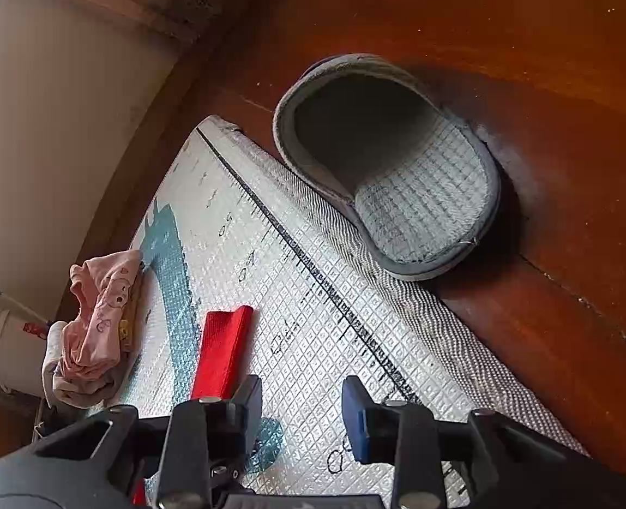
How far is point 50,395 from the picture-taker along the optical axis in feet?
2.40

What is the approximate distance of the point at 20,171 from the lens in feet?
4.04

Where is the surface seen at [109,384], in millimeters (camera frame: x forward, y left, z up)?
(575, 330, -206)

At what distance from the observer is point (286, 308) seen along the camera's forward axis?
10.09 inches

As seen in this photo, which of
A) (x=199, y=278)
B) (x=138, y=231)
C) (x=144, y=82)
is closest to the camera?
(x=199, y=278)

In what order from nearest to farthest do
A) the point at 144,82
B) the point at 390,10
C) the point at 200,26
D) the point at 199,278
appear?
the point at 390,10 < the point at 199,278 < the point at 200,26 < the point at 144,82

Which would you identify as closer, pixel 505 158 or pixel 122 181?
pixel 505 158

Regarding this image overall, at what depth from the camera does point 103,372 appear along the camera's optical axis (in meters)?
0.55

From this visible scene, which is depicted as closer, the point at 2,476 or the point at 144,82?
the point at 2,476

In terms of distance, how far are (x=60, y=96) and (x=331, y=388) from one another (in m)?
1.50

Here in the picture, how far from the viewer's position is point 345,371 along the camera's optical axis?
0.19 metres

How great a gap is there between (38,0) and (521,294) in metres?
1.62

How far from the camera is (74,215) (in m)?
1.40

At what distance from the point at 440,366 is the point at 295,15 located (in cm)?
65.3

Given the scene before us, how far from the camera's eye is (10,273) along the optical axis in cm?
135.7

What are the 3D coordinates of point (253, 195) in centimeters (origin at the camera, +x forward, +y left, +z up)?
(38.1, 5.6, 5.6)

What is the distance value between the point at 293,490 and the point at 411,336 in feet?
0.33

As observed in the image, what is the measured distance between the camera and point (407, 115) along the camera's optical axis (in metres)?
0.23

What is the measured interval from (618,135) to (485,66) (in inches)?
3.98

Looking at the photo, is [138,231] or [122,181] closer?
[138,231]

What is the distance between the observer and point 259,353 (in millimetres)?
261

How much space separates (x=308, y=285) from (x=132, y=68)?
1.38 m

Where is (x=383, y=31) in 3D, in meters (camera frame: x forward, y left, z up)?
(0.324, -0.064, 0.202)
